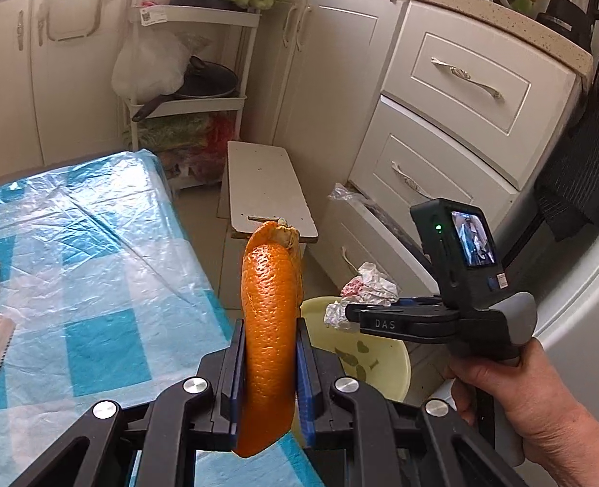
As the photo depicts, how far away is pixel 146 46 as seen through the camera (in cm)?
55.7

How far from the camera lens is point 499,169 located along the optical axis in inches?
15.31

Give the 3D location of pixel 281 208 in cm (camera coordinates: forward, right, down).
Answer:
(61.2, -3.6, -7.2)

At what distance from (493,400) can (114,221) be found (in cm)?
34.5

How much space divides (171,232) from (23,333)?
0.155m

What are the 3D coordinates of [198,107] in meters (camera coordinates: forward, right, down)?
(0.773, -0.286, -0.400)

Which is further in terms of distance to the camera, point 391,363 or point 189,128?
point 189,128

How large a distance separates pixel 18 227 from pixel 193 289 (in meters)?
0.200

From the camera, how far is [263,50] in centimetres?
80.2

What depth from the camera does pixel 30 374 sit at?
0.121 meters

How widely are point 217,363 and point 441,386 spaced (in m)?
0.768

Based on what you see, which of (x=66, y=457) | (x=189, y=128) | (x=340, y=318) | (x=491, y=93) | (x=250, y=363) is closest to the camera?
(x=66, y=457)

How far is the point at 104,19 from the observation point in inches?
22.20

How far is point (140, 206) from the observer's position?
25.7 cm

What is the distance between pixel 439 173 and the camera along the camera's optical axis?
1.596 feet

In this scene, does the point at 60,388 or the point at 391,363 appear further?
the point at 391,363

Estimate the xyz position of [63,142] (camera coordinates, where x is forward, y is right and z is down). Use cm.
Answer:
(76.1, -81.2, -37.0)

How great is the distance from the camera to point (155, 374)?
157 mm

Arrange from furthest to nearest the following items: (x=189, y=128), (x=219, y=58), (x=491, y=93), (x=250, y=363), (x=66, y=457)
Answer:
(x=219, y=58)
(x=189, y=128)
(x=491, y=93)
(x=250, y=363)
(x=66, y=457)

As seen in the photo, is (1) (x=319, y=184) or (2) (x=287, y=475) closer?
(2) (x=287, y=475)

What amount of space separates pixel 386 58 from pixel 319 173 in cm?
34.5

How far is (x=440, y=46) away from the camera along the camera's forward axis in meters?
0.395

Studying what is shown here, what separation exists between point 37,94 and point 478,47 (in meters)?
1.160
